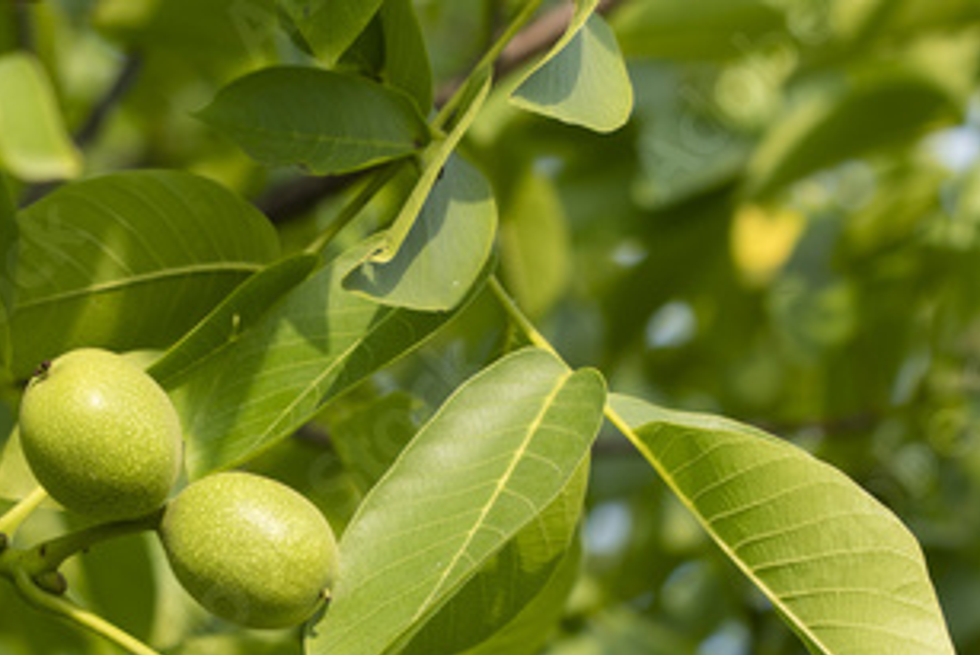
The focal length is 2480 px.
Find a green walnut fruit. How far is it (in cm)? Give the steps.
Pixel: (250, 551)
Edge pixels: (170, 506), (327, 592)
Span in pixels = √((327 - 170)² + (592 - 506)²) = 179 px
Physical span ≈ 4.0 cm
Depth = focal length · physical span / span in pixels = 2480 · 4.0 / 179 = 55.4 cm
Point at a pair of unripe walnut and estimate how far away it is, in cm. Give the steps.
Pixel: (138, 471)
Edge pixels: (30, 385), (320, 602)
Span in pixels = √((320 - 30)² + (602 - 385)²) = 362 px
Physical span ≈ 8.0 cm
Depth = focal length · physical span / span in pixels = 2480 · 8.0 / 362 = 54.8 cm
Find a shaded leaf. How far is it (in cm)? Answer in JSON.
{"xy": [818, 570], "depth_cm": 54.4}
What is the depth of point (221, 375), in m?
0.569
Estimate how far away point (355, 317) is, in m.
0.559
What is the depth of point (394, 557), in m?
0.525
